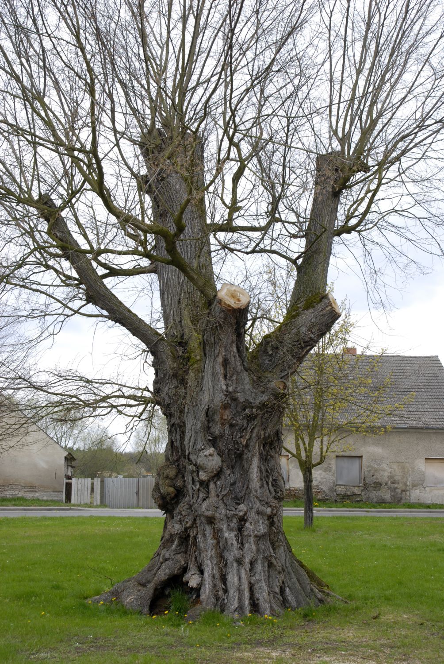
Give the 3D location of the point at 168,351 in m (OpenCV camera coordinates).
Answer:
(-0.72, 0.26, 7.93)

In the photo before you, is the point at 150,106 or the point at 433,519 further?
the point at 433,519

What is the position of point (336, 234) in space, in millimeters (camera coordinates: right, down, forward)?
(1624, -1374, 8414)

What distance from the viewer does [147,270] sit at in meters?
8.58

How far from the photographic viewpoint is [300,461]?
1683cm

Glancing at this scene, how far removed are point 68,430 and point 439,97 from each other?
21.9 ft

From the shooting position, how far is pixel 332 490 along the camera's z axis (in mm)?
26031

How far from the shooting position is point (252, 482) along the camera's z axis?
23.2 feet

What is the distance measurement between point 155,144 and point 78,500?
88.5 feet

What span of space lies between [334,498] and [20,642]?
70.3ft

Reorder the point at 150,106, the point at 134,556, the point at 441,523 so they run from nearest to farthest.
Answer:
the point at 150,106 < the point at 134,556 < the point at 441,523

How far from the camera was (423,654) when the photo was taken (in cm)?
577

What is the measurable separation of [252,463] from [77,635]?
266 cm

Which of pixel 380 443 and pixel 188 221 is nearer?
pixel 188 221

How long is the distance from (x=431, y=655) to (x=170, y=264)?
4907 millimetres

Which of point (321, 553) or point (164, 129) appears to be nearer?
point (164, 129)

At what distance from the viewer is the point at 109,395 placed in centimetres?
778

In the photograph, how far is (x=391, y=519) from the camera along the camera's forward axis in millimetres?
19641

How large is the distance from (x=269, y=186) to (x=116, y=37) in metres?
2.40

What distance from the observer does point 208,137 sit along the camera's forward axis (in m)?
7.33

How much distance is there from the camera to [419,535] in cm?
1509

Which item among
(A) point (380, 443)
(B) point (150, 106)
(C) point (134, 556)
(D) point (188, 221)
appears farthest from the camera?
(A) point (380, 443)

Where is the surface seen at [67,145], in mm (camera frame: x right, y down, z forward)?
(-1520, -1829, 5848)
